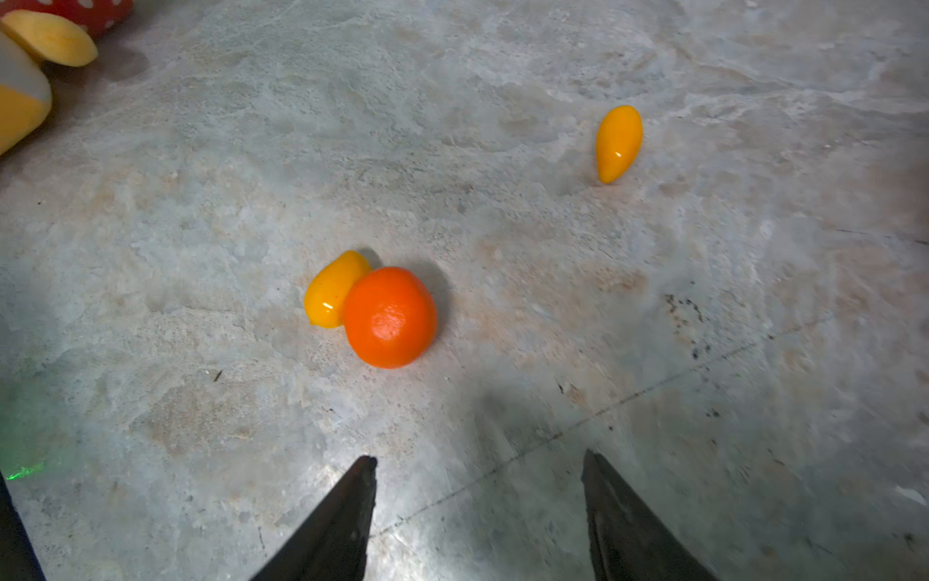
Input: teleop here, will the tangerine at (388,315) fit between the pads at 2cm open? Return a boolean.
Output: False
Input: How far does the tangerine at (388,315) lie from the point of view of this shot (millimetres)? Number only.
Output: 142
